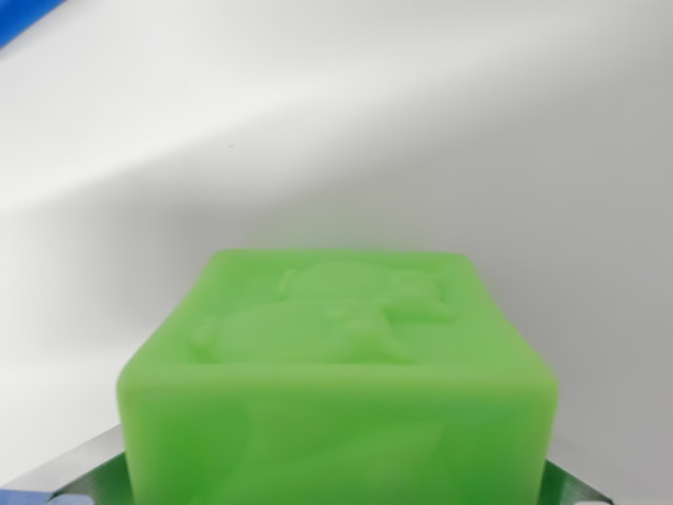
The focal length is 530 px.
- pixel (x=252, y=117) camera range: 4.6 in
- more distant: pixel (x=3, y=385) or pixel (x=561, y=96): pixel (x=3, y=385)
- estimated 3D distance, pixel (x=3, y=385) to pixel (x=276, y=94): 4.0 in
